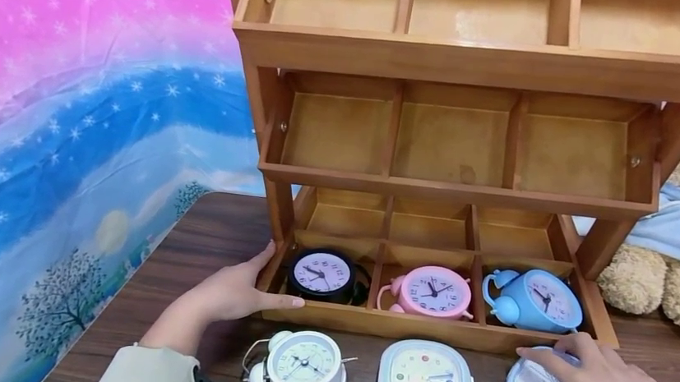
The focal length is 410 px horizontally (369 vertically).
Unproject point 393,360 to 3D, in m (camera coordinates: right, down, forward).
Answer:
(0.058, 0.204, 0.427)

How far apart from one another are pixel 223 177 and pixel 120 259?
0.217 m

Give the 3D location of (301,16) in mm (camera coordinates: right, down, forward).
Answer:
(-34, -175, 396)

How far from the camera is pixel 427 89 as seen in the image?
0.476 meters

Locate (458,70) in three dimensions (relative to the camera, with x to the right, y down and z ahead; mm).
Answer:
(97, -109, 344)

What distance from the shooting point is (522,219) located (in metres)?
0.643

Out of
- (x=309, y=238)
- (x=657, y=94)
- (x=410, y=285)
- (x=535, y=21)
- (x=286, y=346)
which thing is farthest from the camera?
(x=309, y=238)

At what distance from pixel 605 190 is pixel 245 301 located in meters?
0.409

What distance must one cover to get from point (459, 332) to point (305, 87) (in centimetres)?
36.1

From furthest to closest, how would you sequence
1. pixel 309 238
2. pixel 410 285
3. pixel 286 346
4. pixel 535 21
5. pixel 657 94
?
pixel 309 238 → pixel 410 285 → pixel 286 346 → pixel 535 21 → pixel 657 94

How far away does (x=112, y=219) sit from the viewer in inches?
24.45

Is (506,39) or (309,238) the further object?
(309,238)

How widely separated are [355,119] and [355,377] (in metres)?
0.325

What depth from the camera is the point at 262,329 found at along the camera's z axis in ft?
1.614

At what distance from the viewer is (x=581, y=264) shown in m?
0.522

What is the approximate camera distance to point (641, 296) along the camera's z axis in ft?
1.611

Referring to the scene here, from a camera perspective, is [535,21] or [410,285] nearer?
[535,21]

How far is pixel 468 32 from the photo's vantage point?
1.239ft

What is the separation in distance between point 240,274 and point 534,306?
1.098 feet

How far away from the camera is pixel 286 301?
0.455 m

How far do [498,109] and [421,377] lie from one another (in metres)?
0.339

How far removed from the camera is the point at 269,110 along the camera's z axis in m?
0.437
